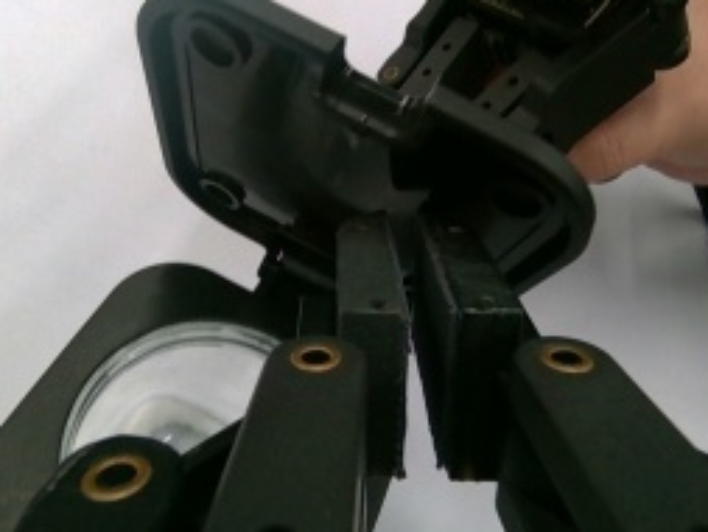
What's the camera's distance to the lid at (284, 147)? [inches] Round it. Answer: About 4 inches
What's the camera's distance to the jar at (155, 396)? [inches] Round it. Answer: About 4 inches
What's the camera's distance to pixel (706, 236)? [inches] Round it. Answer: About 14 inches
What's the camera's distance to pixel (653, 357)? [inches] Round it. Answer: About 11 inches
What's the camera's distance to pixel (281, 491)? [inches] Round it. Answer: About 2 inches
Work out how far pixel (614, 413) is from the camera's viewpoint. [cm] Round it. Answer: About 6 centimeters
